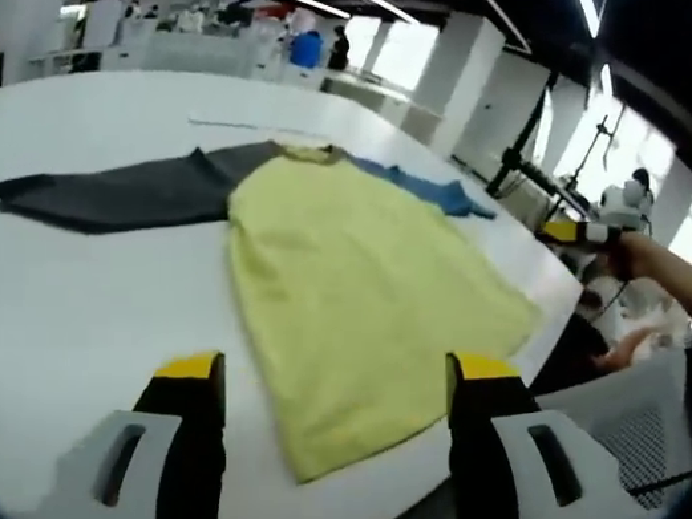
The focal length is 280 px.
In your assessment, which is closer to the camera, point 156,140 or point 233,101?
point 156,140

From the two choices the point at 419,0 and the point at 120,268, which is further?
the point at 419,0

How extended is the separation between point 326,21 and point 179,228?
22.807ft

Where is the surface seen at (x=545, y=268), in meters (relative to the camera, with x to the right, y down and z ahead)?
(0.412, 0.028, 0.478)

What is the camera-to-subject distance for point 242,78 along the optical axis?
0.83 metres

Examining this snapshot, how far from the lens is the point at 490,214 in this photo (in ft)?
1.84

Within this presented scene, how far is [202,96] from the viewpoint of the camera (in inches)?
21.04

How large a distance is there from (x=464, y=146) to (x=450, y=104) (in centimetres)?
113.9

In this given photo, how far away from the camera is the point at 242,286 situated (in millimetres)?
203

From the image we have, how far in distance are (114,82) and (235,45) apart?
1.739ft

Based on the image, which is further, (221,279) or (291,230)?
(291,230)

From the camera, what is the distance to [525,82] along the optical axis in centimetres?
334.6

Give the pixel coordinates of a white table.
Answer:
(57, 323)

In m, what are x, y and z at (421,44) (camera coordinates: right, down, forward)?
(1.501, -4.023, 4.061)

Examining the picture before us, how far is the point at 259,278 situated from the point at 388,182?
32.4 cm

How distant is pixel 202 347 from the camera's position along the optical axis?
0.16 m

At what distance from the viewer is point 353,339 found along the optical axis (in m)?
0.21

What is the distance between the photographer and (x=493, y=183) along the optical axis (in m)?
0.88
